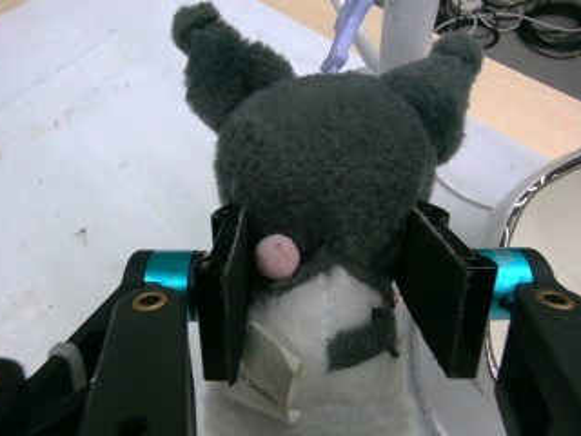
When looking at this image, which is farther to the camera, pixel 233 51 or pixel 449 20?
pixel 449 20

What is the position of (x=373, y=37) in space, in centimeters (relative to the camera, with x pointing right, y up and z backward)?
(6.5, 14.2, -31.0)

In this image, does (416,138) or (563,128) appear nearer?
(416,138)

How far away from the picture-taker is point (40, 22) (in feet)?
1.288

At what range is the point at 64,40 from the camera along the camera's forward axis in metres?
0.372

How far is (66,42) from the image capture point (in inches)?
14.60

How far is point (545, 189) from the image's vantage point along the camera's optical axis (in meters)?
0.148

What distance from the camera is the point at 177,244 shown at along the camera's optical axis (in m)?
0.251

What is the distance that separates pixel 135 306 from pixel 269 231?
0.107 ft

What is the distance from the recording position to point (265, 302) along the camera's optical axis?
8.7cm

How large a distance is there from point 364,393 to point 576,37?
147.5 centimetres

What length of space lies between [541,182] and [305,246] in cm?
11.0

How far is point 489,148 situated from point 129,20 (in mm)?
339

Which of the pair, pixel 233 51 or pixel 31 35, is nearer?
pixel 233 51

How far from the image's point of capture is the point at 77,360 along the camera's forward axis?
0.064 metres

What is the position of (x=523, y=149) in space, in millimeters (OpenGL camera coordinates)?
(152, 44, -258)

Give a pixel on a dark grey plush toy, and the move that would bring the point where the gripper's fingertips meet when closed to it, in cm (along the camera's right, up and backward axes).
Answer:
(327, 155), offset (0.1, 1.9, 3.0)

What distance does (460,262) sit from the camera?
0.235ft
